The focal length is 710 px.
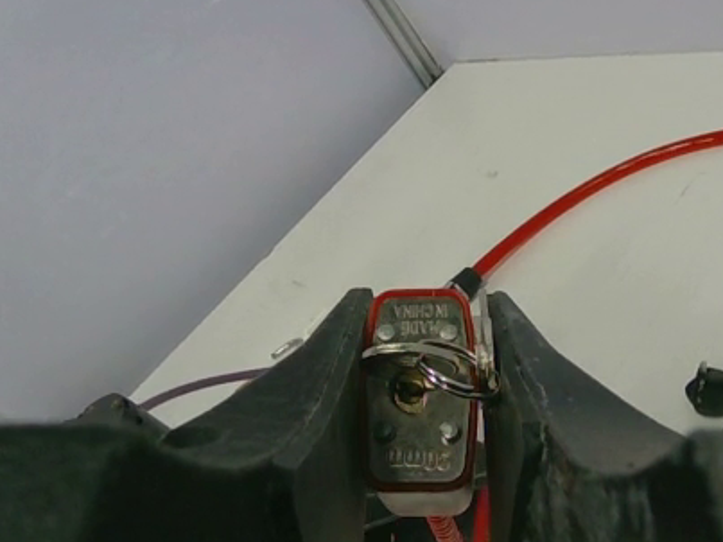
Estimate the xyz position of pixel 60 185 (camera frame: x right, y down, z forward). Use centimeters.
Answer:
(-35.9, -10.4, 87.4)

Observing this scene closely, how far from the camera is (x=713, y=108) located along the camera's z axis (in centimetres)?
60.2

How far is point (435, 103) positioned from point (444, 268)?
36.7cm

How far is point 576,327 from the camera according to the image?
52.6cm

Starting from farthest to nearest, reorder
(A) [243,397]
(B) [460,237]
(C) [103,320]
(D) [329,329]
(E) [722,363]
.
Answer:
(C) [103,320] > (B) [460,237] > (E) [722,363] > (D) [329,329] > (A) [243,397]

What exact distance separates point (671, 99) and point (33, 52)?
707 mm

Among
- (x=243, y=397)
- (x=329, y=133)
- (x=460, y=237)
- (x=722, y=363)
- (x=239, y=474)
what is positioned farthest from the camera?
(x=329, y=133)

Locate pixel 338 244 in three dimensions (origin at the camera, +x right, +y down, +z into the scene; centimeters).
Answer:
(-2.6, -3.2, 84.8)

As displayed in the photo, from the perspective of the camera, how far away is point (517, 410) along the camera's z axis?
0.281 feet

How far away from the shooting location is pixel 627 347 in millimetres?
485

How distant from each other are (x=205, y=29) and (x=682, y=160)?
62.3 cm

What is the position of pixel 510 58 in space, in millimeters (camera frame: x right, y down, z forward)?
(200, -286, 914)

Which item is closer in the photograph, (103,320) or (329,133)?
(103,320)

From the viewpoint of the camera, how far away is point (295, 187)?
1.021m

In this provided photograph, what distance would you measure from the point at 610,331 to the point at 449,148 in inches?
15.93

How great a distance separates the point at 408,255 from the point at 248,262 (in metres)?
0.341

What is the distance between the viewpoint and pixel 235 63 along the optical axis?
941 millimetres

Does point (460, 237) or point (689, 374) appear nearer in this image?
point (689, 374)

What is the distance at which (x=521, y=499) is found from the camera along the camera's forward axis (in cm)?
8.1

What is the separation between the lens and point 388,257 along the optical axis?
76.0 cm

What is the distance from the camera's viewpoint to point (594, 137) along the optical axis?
68.3 cm

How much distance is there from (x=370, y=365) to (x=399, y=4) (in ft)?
3.184

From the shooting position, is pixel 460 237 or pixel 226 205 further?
pixel 226 205
